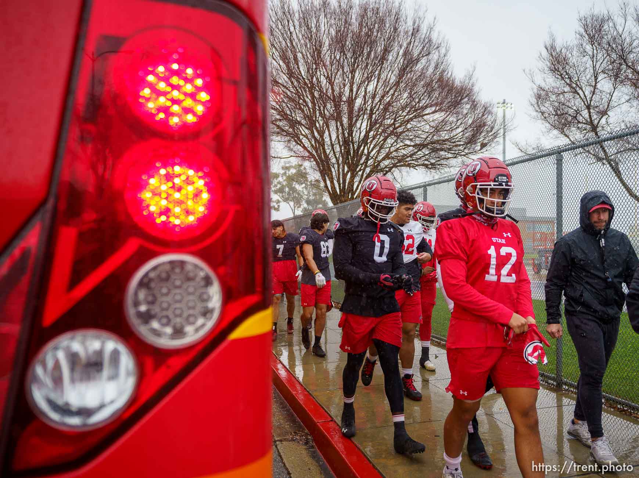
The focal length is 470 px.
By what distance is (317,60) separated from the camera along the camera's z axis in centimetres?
1742

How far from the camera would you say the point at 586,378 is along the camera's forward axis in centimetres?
377

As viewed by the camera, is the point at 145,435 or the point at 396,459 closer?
the point at 145,435

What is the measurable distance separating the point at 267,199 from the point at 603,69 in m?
18.2

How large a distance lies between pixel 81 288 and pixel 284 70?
1826 centimetres

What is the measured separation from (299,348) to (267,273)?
6974 mm

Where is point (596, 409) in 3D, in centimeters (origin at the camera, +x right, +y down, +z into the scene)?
(218, 134, 371)

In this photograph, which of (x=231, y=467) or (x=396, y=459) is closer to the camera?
(x=231, y=467)

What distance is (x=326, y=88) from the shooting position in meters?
18.2

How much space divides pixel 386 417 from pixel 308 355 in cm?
279

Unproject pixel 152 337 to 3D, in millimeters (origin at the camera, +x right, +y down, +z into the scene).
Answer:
(-312, 184, 880)

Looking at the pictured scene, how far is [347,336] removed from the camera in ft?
13.9

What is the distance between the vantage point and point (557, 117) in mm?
17109

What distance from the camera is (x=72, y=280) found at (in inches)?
32.6

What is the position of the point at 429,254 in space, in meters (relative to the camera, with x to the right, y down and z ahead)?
(1.35, 0.20, 5.80)

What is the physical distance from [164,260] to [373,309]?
3358mm

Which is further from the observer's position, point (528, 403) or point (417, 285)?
point (417, 285)

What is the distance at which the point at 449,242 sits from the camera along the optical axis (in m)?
3.09

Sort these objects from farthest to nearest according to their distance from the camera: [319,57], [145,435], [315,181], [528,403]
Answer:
[315,181] > [319,57] > [528,403] > [145,435]

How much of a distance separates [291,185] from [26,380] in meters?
66.3

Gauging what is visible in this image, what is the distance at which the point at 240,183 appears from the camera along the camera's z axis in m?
0.97

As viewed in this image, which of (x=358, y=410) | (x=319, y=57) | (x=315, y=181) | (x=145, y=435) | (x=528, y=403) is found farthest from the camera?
(x=315, y=181)

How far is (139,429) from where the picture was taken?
2.79ft
